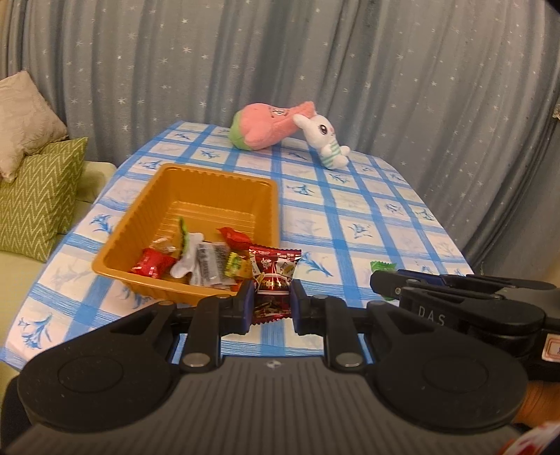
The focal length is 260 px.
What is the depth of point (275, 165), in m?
0.67
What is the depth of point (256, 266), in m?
0.16
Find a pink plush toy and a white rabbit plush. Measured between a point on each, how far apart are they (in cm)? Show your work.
Pink plush toy: at (269, 127), depth: about 65.9 cm
White rabbit plush: at (325, 139), depth: about 66.3 cm
Difference across the image: about 15.1 cm
Depth difference = 66.3 - 65.9 = 0.4 cm
Total distance = sqrt(difference across the image^2 + depth difference^2) = sqrt(15.1^2 + 0.4^2) = 15.1 cm
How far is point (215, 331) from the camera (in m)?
0.07
